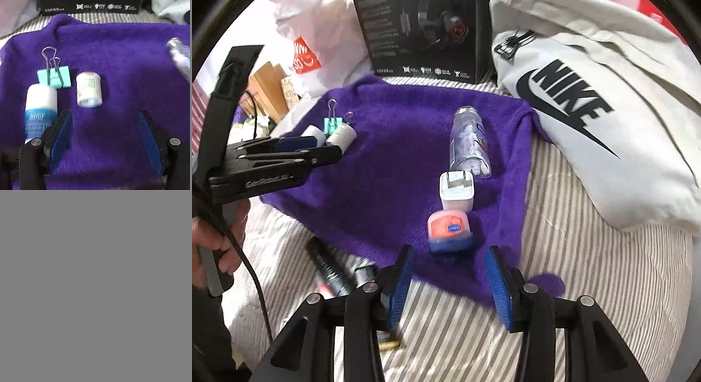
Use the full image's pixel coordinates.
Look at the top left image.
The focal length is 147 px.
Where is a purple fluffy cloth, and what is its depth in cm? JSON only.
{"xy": [119, 58], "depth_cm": 21.9}
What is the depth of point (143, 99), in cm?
18.6
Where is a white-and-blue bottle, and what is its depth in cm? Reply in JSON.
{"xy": [40, 108], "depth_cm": 13.4}
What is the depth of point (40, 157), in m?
0.07
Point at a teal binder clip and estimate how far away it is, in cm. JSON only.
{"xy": [53, 75], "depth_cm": 17.6}
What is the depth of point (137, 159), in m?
0.14
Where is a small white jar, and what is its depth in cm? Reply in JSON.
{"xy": [88, 89], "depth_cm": 15.8}
